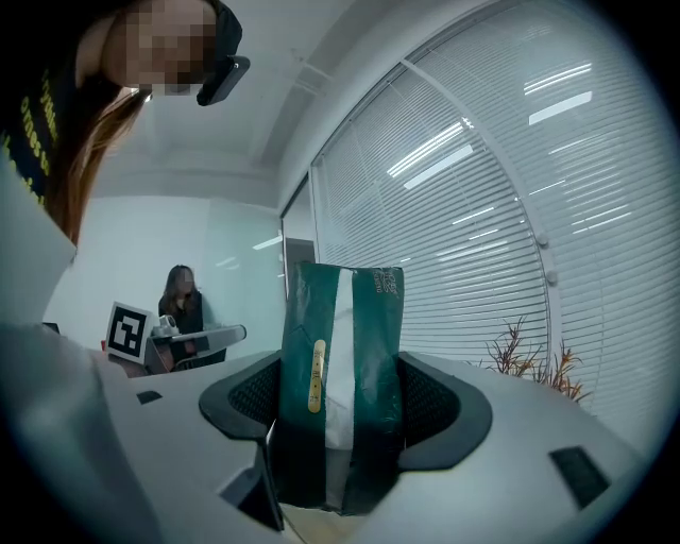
- Depth reading at point (x=250, y=328) in m?
- 1.55 m.
- Depth reading at point (x=477, y=361) in m?
- 0.41 m.
- Depth reading at point (x=216, y=309) in m?
- 1.37 m.
